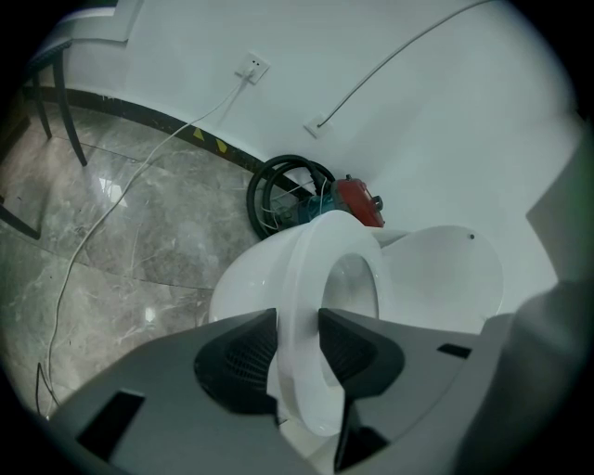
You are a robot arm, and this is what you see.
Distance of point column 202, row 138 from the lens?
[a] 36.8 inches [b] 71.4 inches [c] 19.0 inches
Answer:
c
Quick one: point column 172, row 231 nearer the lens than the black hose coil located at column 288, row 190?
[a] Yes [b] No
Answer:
a
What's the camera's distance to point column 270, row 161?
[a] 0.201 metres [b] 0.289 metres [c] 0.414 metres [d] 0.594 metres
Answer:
d
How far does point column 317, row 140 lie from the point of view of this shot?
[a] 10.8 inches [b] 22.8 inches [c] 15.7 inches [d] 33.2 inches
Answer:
b
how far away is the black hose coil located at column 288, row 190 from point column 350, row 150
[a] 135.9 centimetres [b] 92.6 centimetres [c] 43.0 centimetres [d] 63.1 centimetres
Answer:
c
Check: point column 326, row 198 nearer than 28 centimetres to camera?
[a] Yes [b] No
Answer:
b
